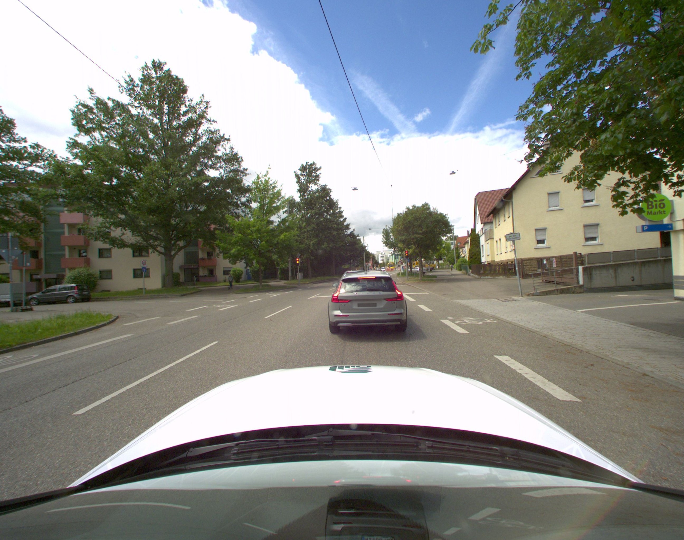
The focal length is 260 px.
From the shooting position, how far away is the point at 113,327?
8.84m

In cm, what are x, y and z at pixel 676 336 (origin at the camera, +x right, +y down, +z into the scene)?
(685, 139, 532)

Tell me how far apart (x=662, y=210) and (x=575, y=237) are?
1343 cm

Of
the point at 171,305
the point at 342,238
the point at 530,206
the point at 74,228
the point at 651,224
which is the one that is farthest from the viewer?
the point at 342,238

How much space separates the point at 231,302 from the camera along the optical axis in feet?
49.9

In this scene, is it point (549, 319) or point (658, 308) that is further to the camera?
point (658, 308)

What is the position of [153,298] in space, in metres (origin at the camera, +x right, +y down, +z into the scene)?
(-15.83, 2.45, 20.96)

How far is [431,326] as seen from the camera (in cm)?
670

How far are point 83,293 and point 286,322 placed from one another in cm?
2350

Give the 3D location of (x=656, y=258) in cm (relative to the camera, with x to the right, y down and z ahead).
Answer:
(1597, -51, 1319)

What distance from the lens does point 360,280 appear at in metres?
5.83

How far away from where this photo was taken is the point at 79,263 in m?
31.1

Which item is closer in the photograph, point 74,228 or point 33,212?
point 33,212

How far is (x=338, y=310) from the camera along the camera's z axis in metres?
5.58

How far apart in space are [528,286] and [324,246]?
35.1m

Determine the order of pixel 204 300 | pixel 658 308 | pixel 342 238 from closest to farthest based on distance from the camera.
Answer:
1. pixel 658 308
2. pixel 204 300
3. pixel 342 238

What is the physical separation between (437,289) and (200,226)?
22673mm

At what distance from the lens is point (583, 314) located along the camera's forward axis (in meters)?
7.59

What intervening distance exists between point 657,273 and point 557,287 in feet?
16.1

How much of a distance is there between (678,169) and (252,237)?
2330 centimetres

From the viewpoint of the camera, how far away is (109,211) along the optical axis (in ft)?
77.5

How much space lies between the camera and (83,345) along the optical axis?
6.50m
